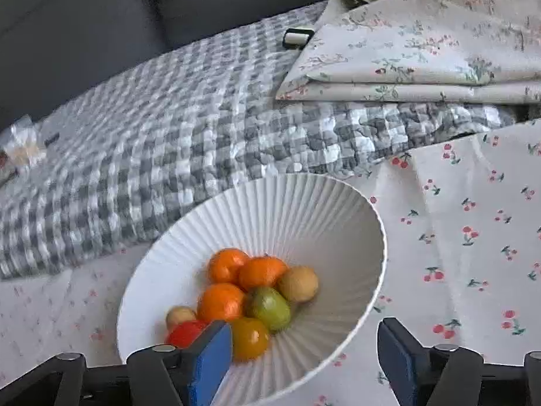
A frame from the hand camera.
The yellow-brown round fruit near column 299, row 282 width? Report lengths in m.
0.027 m

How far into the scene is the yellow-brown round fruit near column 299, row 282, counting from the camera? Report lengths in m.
0.291 m

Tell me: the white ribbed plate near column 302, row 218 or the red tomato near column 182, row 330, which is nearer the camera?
the red tomato

